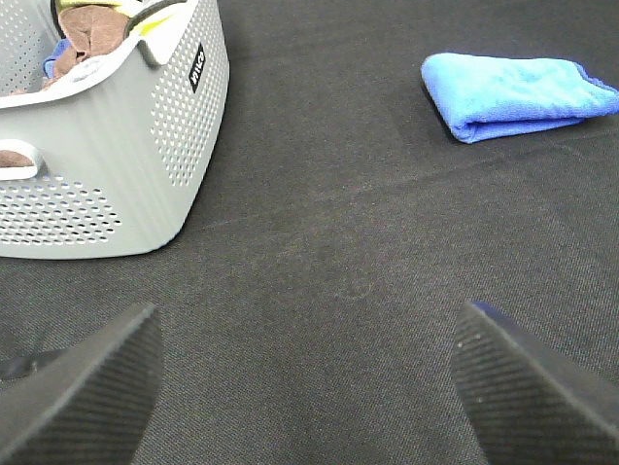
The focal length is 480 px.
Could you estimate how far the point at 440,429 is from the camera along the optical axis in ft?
1.11

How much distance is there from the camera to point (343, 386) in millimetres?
359

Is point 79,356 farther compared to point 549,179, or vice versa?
point 549,179

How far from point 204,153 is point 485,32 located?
0.42m

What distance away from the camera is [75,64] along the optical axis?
551 mm

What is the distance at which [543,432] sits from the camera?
0.08 metres

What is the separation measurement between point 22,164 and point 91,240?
0.323 ft

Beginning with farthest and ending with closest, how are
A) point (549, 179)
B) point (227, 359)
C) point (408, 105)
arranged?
point (408, 105)
point (549, 179)
point (227, 359)

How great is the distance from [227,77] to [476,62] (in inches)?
11.62

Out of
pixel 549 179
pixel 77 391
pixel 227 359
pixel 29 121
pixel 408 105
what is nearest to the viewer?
pixel 77 391

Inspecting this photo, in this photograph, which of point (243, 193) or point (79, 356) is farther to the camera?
point (243, 193)

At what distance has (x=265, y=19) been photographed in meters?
0.70

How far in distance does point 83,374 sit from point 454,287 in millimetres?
358

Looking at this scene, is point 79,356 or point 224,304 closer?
point 79,356

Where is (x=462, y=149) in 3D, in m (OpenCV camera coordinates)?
(0.161, -0.088, 0.504)

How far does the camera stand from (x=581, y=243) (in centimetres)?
42.2

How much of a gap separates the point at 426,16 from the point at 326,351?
520 mm

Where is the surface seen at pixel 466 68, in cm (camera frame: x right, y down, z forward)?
(17.0, -17.7, 51.5)

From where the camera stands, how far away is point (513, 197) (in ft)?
1.51

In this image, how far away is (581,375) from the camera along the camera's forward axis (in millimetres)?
87

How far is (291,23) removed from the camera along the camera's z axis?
68.6 cm

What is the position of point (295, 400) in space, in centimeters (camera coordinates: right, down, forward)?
(-1.0, 12.1, 35.6)

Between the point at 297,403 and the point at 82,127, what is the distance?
0.800ft
